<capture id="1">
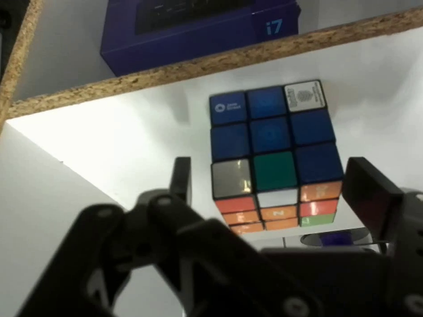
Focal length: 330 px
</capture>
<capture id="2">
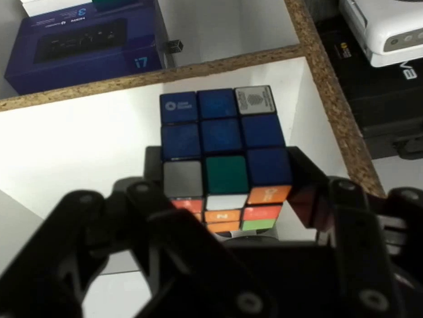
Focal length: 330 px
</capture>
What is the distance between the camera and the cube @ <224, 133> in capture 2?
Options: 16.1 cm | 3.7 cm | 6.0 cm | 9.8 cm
16.1 cm
